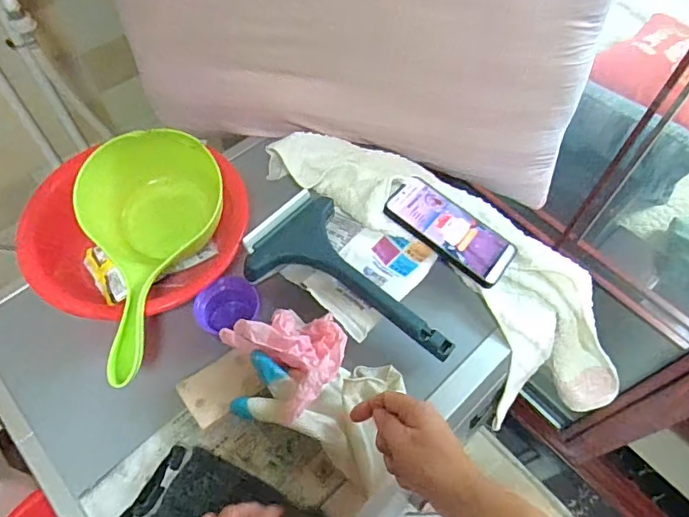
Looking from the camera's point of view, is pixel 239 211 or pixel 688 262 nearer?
pixel 239 211

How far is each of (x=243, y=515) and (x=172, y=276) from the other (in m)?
0.296

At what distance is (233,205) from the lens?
0.573 m

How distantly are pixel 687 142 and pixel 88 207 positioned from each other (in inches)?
38.39

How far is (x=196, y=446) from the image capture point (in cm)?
50.7

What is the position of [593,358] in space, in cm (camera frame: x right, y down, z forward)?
(34.0, 13.6, 68.2)

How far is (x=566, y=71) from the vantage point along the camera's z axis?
22.22 inches

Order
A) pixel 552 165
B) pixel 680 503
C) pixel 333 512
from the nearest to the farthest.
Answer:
pixel 333 512 → pixel 552 165 → pixel 680 503

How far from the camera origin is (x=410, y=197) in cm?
62.1

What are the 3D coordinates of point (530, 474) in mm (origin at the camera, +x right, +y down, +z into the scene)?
(485, 564, 1304)

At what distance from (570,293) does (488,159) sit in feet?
0.666

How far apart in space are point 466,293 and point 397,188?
0.505ft

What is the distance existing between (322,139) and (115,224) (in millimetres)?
275

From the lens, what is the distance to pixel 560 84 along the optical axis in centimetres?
57.5

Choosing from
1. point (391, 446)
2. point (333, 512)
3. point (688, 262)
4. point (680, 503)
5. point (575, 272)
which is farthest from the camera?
point (680, 503)

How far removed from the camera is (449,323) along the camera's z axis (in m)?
0.593

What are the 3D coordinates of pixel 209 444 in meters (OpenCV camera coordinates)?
(-0.138, 0.190, 0.512)

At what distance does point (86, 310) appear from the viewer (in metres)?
0.512

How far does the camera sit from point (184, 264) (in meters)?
0.611

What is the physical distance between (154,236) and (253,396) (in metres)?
0.234

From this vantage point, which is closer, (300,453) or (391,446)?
(391,446)

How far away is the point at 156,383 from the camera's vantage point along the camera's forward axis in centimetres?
55.3
